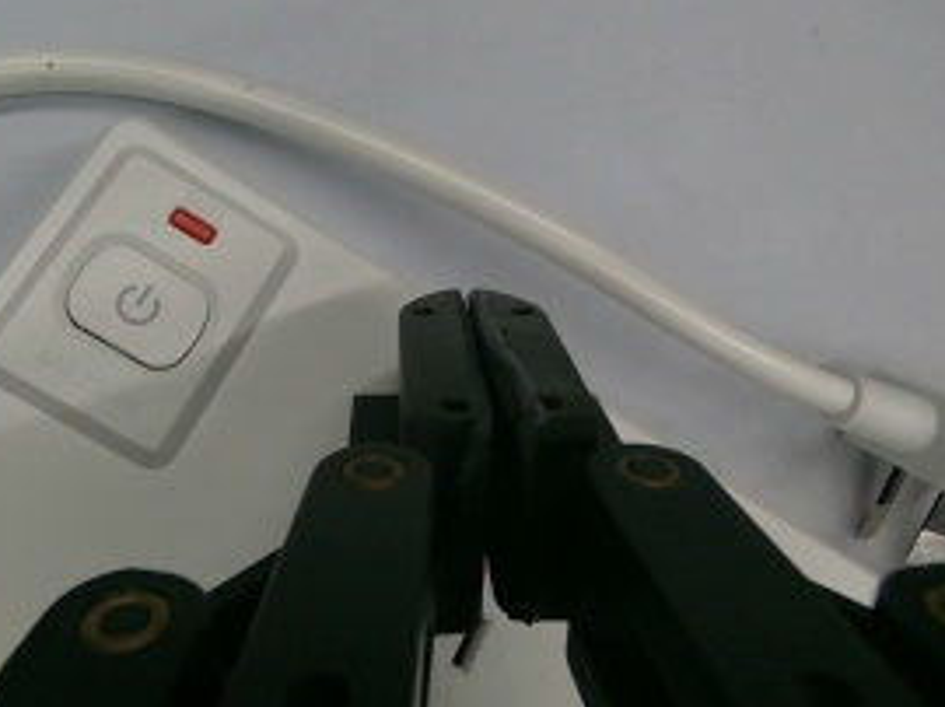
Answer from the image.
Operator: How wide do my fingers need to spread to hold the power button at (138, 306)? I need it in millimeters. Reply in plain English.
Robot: The breadth of the power button at (138, 306) is about 17 millimeters.
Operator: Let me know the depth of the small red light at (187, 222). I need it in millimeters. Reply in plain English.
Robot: In this image, the depth of the small red light at (187, 222) is roughly 108 millimeters.
